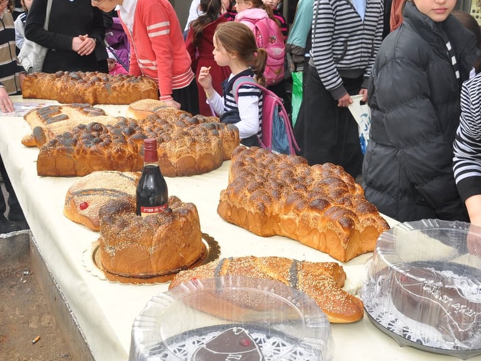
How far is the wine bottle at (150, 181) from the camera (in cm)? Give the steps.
Endpoints: (152, 138), (152, 214)
Real size ≈ 28.2 cm
Apparent size = 214 − 138 = 76 px
Focal length ≈ 550 px
Distance from the camera = focal length × real size / apparent size = 550 × 28.2 / 76 = 204.1 cm
